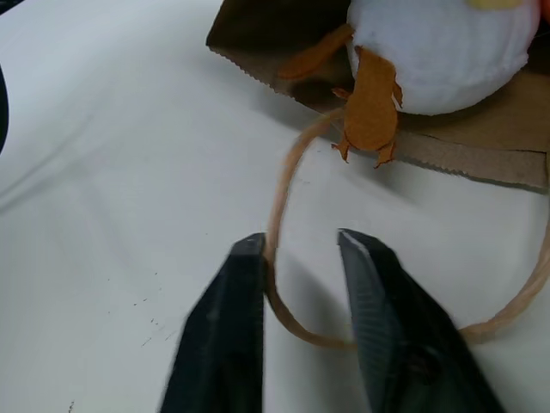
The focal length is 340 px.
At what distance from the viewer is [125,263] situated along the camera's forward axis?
0.16 metres

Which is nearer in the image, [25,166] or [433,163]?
[433,163]

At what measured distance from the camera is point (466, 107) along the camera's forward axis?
5.33 inches

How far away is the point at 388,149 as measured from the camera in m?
0.13

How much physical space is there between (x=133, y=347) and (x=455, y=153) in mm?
151

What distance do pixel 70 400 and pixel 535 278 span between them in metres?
0.17

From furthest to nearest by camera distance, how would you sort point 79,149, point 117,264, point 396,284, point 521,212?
point 79,149 > point 117,264 > point 521,212 > point 396,284

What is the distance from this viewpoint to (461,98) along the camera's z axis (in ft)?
0.43

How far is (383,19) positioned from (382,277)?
0.10 metres

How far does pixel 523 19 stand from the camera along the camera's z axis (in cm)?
12.1

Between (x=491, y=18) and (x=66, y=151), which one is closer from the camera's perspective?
(x=491, y=18)

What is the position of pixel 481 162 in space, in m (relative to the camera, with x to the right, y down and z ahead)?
(0.083, -0.018, 0.132)

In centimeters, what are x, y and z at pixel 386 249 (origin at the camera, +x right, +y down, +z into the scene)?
(2.8, 1.0, 8.1)

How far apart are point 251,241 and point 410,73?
9.1 cm

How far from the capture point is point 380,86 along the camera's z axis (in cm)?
12.6

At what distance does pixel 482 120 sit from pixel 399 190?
0.159 ft

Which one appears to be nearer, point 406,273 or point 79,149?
point 406,273

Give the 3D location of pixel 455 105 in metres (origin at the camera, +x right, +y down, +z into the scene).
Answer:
(0.073, -0.040, 0.133)

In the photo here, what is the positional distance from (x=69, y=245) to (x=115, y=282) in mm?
47

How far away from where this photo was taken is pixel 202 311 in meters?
0.07

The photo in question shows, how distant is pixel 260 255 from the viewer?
8.2 cm

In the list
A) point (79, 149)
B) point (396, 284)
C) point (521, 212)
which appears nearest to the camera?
point (396, 284)

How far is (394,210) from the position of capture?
131 millimetres
